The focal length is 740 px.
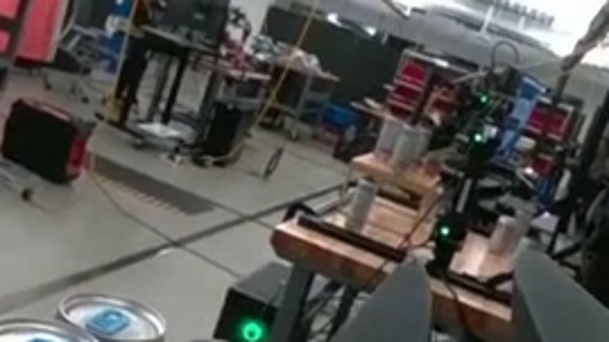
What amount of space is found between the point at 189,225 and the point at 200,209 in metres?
0.382

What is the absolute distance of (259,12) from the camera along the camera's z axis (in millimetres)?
5904

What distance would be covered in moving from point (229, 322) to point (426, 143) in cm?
84.8

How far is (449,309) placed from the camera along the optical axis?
1.733 meters

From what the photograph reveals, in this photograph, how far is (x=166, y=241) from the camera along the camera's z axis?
13.456 ft

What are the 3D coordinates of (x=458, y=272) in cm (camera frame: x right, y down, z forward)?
(39.1, 25.7, 183.0)

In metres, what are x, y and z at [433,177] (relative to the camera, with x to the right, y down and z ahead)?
(0.407, 0.022, 2.279)

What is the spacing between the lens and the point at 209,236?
4.426 metres

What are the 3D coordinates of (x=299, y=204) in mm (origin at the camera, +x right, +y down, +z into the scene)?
(-9, 98, 2134)

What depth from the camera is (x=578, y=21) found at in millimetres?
5294

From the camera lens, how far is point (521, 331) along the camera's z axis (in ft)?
0.279

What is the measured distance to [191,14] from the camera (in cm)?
571.2

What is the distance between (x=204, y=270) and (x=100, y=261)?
0.560 m

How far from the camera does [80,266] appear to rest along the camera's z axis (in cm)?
343.0

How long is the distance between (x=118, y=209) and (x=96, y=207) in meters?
0.137

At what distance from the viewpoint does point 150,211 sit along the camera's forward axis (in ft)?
14.773

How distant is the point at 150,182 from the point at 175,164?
2.320 ft
